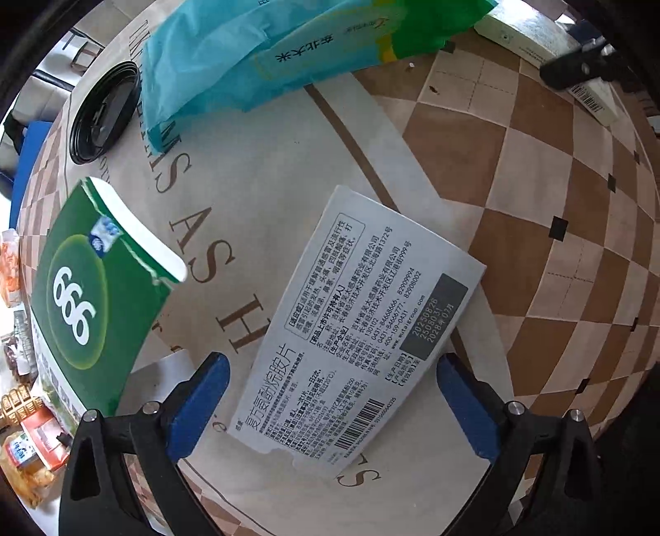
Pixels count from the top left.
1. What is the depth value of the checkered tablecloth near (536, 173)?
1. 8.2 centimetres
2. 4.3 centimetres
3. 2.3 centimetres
1
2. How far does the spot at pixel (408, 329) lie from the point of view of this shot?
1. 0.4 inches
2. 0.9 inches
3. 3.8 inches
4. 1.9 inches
3
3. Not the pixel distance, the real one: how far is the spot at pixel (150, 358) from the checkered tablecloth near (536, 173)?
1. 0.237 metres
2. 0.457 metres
1
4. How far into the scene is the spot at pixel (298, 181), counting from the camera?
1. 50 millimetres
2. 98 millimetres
2
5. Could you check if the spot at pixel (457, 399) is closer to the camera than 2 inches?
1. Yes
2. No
2
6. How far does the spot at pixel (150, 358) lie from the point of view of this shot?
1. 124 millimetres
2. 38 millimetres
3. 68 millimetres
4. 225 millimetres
1
